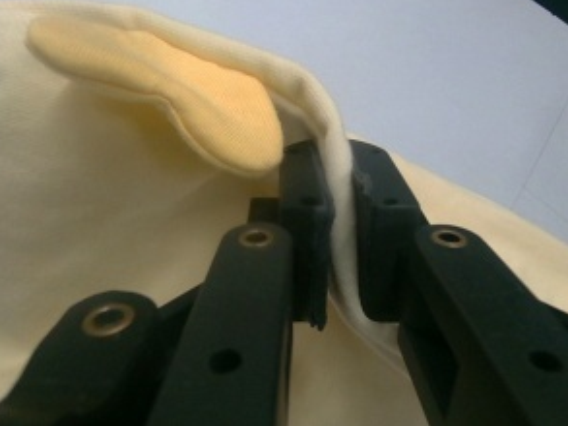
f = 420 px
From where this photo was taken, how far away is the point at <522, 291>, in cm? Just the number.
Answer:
6.4
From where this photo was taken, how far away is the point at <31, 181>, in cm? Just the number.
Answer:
12.3
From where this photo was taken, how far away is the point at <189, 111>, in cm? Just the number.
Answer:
11.1
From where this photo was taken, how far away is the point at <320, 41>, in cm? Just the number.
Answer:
27.7
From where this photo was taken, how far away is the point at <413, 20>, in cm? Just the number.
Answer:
32.1
